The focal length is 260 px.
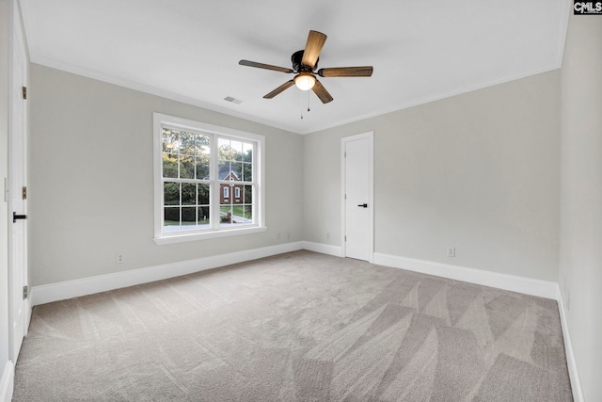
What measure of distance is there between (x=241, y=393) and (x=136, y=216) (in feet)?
9.02

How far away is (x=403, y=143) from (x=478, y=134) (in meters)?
0.98

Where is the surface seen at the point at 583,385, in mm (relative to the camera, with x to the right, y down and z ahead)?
(1443, 941, 1330)

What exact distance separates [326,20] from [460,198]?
9.11ft

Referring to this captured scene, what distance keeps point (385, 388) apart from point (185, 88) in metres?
3.81

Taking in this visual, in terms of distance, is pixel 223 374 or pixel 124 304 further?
pixel 124 304

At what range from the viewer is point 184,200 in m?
3.94

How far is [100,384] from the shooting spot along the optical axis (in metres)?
1.59

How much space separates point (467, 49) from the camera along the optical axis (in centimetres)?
254

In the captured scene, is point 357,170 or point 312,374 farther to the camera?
point 357,170

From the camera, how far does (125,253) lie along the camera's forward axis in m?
3.29

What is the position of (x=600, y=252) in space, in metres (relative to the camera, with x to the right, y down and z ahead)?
(1.32, 0.23, 1.15)

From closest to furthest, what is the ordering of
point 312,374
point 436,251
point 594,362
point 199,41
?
point 594,362, point 312,374, point 199,41, point 436,251

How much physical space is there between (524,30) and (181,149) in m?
4.14

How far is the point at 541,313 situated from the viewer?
8.28ft

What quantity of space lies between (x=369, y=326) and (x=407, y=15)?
8.55ft

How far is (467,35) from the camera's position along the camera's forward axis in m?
2.31

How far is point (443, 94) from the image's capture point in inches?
142

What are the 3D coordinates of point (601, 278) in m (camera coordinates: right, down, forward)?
(1.26, 0.32, 1.09)

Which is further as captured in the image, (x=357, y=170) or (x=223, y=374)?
(x=357, y=170)

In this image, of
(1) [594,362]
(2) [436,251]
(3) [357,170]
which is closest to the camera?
(1) [594,362]

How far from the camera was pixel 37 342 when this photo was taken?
6.66 ft

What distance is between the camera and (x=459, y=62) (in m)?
2.79
